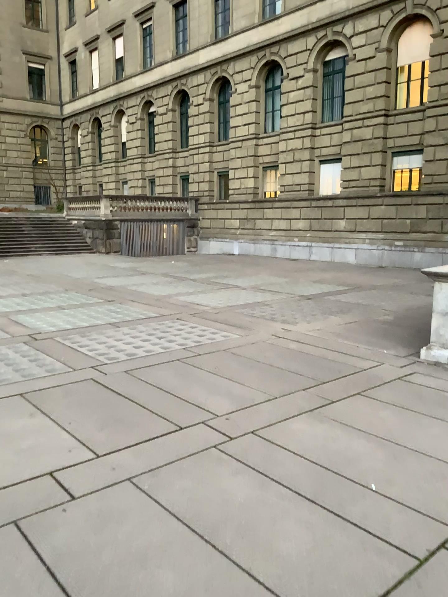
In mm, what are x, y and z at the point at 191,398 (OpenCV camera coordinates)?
(-304, 1025, 4750)

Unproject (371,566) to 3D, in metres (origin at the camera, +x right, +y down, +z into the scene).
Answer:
(0.74, 1.37, 2.47)

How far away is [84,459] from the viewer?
355 centimetres

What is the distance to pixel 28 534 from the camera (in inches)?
106

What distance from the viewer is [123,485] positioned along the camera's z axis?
3.21 m

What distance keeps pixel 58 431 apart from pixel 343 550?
2.41 metres

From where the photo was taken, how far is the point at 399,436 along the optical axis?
395cm

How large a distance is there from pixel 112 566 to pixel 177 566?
322 millimetres

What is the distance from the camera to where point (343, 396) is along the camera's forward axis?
4.81 m

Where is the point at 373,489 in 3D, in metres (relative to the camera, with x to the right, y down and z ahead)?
(0.96, 1.27, 3.18)

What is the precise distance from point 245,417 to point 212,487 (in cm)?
117

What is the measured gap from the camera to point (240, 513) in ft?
9.59

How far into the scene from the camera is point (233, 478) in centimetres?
332

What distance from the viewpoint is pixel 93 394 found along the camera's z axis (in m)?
4.80

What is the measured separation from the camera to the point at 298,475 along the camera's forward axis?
336 cm
